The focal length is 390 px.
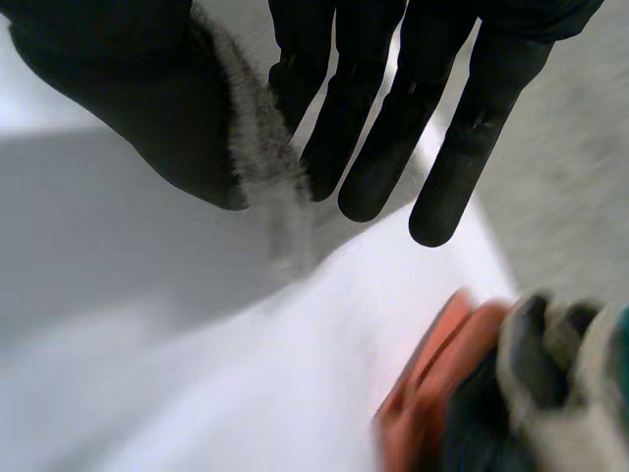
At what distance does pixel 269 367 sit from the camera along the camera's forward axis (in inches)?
7.49

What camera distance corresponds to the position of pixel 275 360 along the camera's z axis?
19.4 cm

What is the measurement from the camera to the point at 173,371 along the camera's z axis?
0.16m

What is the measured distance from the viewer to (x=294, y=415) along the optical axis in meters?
0.19

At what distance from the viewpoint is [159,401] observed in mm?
150
